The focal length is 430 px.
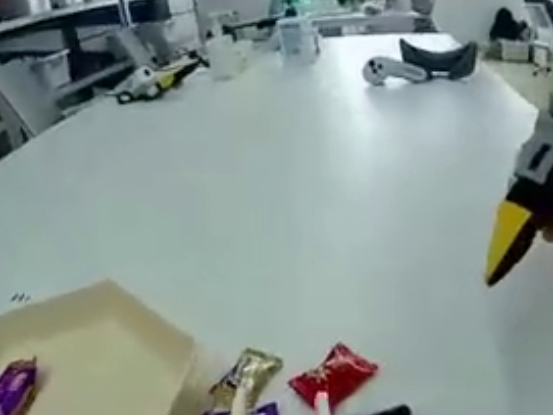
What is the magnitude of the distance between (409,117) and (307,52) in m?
0.632

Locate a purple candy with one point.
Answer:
(1, 405)

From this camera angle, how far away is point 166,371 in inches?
9.64

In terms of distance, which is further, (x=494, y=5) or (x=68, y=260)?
(x=494, y=5)

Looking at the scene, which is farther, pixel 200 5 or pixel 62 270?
pixel 200 5

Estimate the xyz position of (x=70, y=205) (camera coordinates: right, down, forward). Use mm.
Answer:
(-280, -9, 540)

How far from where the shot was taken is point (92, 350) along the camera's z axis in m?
0.272

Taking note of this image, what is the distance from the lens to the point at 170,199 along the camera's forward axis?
491mm

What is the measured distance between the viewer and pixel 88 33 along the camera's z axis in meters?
3.289

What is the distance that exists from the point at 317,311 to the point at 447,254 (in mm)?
118

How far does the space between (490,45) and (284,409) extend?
5.717 meters

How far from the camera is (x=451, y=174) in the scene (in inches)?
17.39

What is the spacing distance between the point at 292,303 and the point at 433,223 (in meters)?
0.153

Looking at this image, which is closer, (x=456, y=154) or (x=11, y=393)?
(x=11, y=393)

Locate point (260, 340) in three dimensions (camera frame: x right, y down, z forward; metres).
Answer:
(-0.011, 0.086, 0.271)

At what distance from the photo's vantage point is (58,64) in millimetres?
2573

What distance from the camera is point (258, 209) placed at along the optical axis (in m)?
0.434

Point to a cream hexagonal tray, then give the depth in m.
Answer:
(96,371), 0.256 m

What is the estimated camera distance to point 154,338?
0.849 ft
